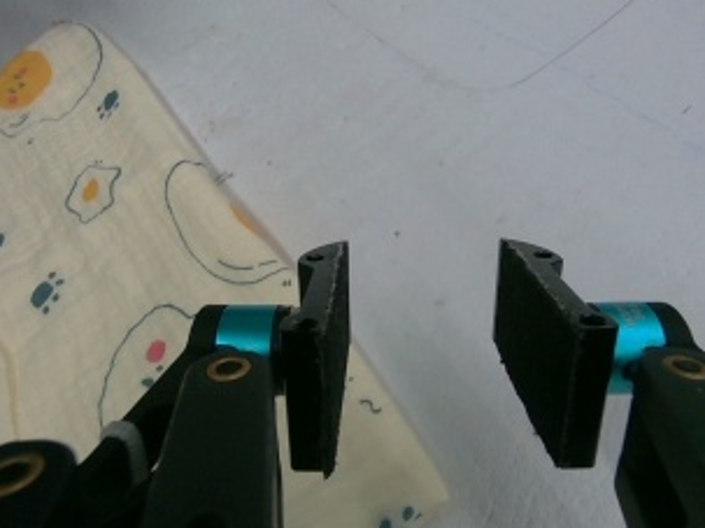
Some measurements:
closer to viewer the spot at (324, 310) vs the spot at (608, 464):
the spot at (324, 310)
measured distance the spot at (671, 366) to the spot at (501, 154):
13.5 cm
distance from camera to the spot at (671, 366):
6.7 cm
depth of the spot at (361, 243):
18.5 cm
camera range to the spot at (687, 408):
5.9 cm
the spot at (501, 154) distance to camera:
19.0 cm
sensor-to-spot at (536, 261) distance:
9.1 cm
